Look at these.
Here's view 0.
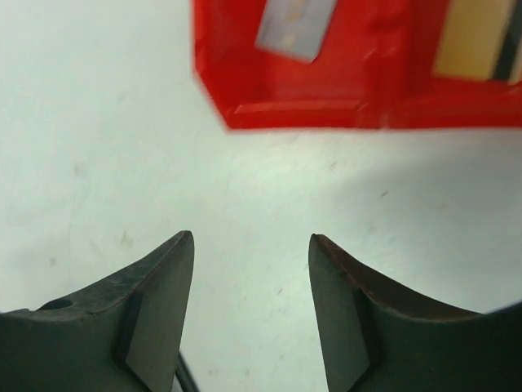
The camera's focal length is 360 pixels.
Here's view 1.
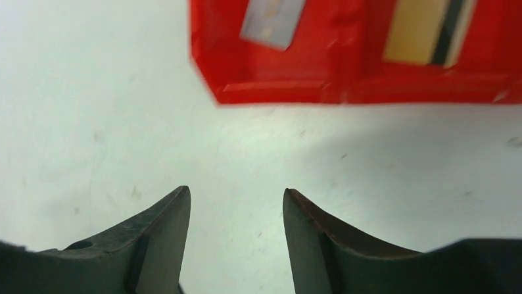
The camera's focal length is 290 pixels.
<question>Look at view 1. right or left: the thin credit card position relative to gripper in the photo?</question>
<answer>Right</answer>
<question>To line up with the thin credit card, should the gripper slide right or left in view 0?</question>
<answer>Right</answer>
